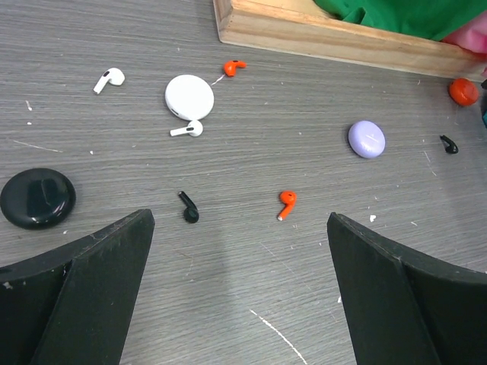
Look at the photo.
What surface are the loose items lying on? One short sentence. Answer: They're on a grey wood-grain surface.
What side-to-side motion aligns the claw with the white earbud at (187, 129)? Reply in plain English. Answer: 5.4 centimetres left, roughly.
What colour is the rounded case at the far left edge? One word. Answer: Black
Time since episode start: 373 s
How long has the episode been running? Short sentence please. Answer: It has been running for 373 s.
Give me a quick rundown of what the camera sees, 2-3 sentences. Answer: Several earbuds in white, black and orange-red are scattered around, along with a few rounded cases in matching colours and a pale lavender one. A wooden-sided tray or box holding green and pink fabric sits at the top right. Two dark gripper fingers come in from the bottom corners.
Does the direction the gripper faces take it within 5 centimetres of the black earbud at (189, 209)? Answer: No
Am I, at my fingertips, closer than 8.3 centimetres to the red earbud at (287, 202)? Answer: No
